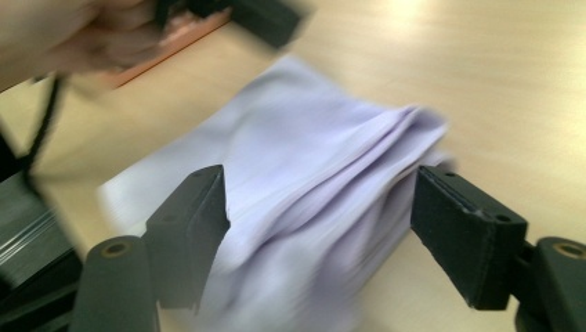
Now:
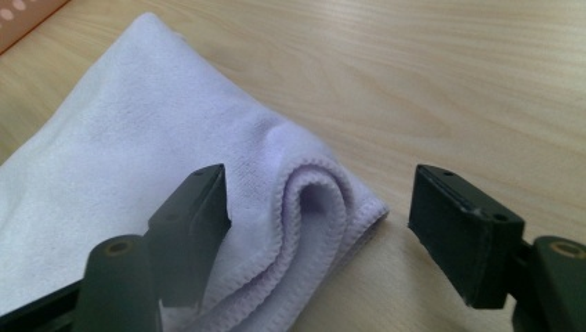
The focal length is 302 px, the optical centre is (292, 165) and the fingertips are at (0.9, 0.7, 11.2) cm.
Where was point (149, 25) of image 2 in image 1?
[291, 63]
